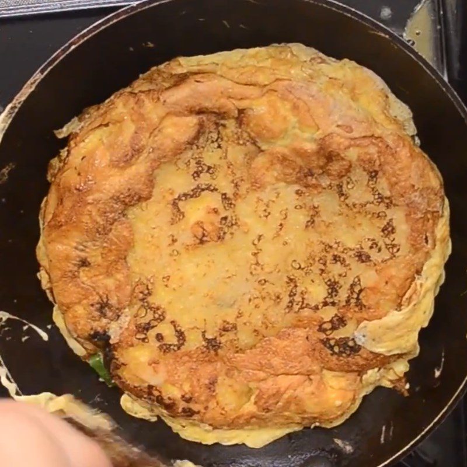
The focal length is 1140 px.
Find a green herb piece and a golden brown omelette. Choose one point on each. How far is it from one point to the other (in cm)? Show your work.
Green herb piece: pixel (100, 368), depth: about 57.0 cm
Golden brown omelette: pixel (244, 242), depth: about 54.3 cm
Gap across the image: about 9.6 cm
Depth gap = 57.0 - 54.3 = 2.7 cm
Straight-line distance = sqrt(gap across the image^2 + depth gap^2) = sqrt(9.6^2 + 2.7^2) = 10.0 cm
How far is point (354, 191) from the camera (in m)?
0.537
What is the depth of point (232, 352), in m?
0.542
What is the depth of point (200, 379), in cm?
53.8
